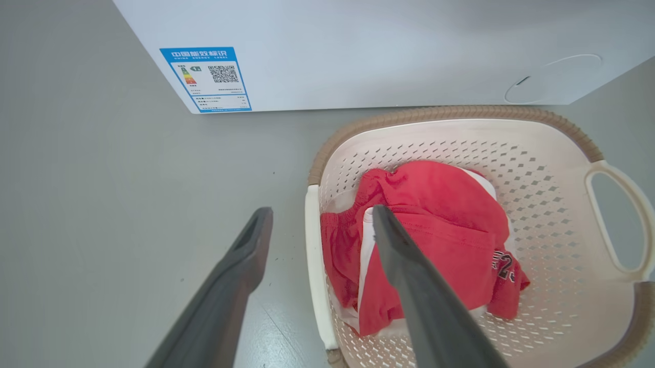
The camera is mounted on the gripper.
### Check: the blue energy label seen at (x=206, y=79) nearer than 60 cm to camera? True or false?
True

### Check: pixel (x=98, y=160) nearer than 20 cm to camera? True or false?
False

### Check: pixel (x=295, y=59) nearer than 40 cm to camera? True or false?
True

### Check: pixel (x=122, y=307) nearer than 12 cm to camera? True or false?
False

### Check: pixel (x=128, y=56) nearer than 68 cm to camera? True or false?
True

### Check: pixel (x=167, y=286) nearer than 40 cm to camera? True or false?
True

